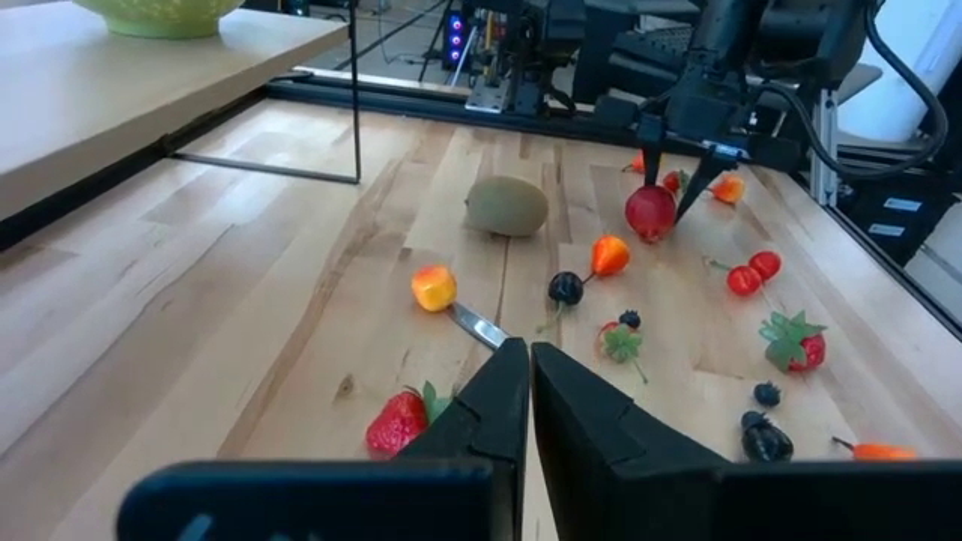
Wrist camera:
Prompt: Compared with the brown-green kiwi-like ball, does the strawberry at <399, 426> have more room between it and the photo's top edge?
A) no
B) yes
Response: B) yes

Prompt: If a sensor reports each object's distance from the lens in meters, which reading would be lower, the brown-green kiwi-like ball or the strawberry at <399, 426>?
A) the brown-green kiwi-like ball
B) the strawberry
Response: B) the strawberry

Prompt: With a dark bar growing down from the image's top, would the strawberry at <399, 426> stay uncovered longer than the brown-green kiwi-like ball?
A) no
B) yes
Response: B) yes

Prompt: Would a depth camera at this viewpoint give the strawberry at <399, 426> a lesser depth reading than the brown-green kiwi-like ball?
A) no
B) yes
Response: B) yes

